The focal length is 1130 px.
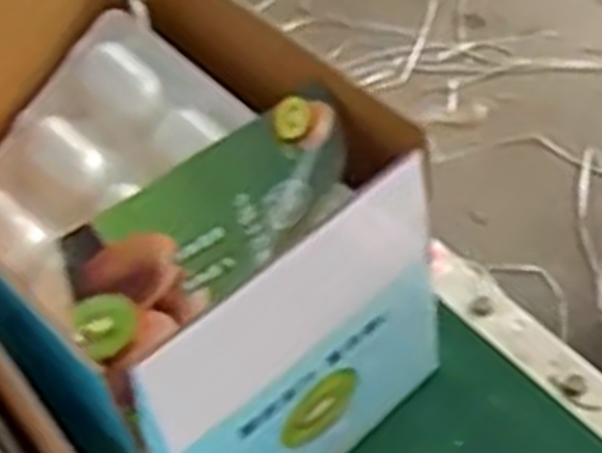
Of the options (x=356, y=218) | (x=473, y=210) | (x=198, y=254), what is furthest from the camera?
(x=473, y=210)

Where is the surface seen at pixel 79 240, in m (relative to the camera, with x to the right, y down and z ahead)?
(-0.142, 0.010, 0.739)

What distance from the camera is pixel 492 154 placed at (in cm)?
181.1

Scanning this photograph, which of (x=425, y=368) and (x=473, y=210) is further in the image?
(x=473, y=210)

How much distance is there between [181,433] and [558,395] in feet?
1.013

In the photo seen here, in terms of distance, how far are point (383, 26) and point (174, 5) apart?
123.3cm

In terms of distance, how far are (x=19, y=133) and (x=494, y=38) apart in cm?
134.1

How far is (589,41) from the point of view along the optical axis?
196.7 cm

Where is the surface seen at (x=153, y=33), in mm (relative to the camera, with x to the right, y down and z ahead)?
(-106, -140, 832)

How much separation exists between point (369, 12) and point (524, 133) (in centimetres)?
37.4

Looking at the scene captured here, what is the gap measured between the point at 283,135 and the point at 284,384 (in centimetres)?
14.9

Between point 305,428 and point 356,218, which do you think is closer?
point 356,218

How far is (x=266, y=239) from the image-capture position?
0.664 metres

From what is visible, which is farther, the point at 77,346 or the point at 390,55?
the point at 390,55

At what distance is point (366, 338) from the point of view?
0.714 m

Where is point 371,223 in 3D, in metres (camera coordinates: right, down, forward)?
(0.040, -0.001, 0.629)

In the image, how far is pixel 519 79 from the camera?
6.406 ft

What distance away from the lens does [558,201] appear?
173.9cm

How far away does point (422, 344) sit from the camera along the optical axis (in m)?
0.776

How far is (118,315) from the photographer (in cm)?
70.6

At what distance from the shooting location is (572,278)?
1.684 meters

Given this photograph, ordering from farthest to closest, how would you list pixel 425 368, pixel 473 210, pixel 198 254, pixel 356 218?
pixel 473 210
pixel 425 368
pixel 198 254
pixel 356 218

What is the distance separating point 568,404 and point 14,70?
45.7 cm
